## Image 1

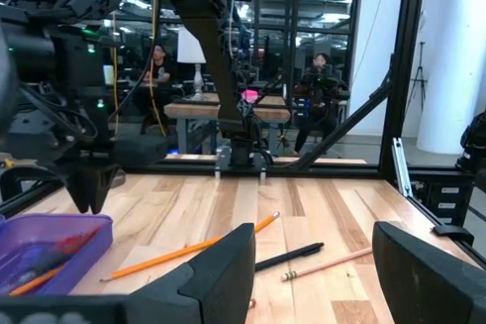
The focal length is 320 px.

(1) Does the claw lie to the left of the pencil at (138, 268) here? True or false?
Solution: False
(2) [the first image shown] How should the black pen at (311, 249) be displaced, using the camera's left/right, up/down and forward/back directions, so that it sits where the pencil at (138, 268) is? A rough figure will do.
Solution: Left: 0.23 m / down: 0.01 m / back: 0.06 m
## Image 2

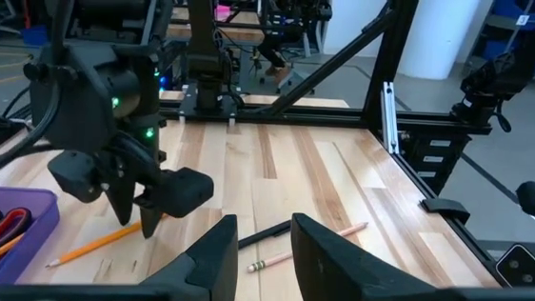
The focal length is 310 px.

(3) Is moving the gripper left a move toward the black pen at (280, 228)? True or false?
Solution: False
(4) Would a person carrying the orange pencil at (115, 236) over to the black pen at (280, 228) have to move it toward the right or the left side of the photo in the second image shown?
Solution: Right
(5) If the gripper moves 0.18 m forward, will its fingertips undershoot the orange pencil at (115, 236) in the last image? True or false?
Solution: True
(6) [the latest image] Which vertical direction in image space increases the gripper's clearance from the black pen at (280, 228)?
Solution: Up
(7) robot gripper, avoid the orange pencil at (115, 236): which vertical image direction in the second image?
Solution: Up
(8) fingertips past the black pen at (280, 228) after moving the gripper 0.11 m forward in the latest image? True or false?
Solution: False
